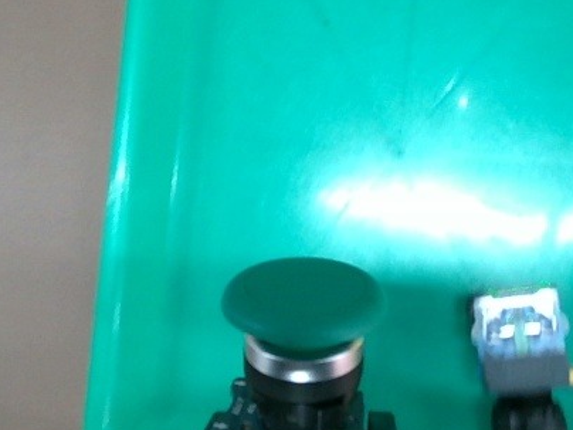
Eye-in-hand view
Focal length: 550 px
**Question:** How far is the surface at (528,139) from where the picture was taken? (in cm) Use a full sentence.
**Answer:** From where the picture was taken, the surface at (528,139) is about 23.1 centimetres away.

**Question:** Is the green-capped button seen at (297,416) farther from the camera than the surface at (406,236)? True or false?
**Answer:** False.

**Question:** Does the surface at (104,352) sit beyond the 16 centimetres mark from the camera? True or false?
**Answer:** True.

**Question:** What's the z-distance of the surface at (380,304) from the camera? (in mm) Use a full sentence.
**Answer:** The surface at (380,304) lies at roughly 133 millimetres from the camera.

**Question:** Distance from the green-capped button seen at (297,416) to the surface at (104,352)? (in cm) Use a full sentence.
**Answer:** Taking depth into account, the surface at (104,352) and the green-capped button seen at (297,416) are 15.0 centimetres apart.

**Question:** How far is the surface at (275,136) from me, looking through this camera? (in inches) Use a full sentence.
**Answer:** Along the camera's viewing axis, the surface at (275,136) is 10.2 inches out.

